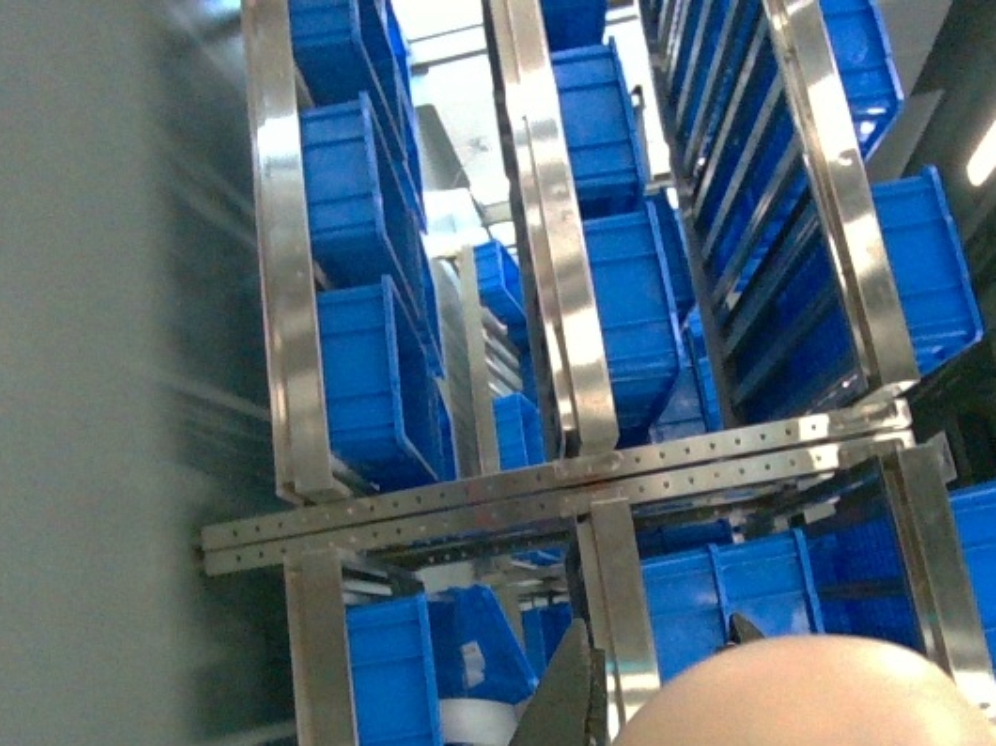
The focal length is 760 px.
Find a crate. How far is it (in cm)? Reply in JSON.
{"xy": [391, 666], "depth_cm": 136.1}
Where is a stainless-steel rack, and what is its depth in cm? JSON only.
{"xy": [651, 489], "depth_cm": 148.3}
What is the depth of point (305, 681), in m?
1.330
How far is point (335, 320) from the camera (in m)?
1.529
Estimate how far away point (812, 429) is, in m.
1.458
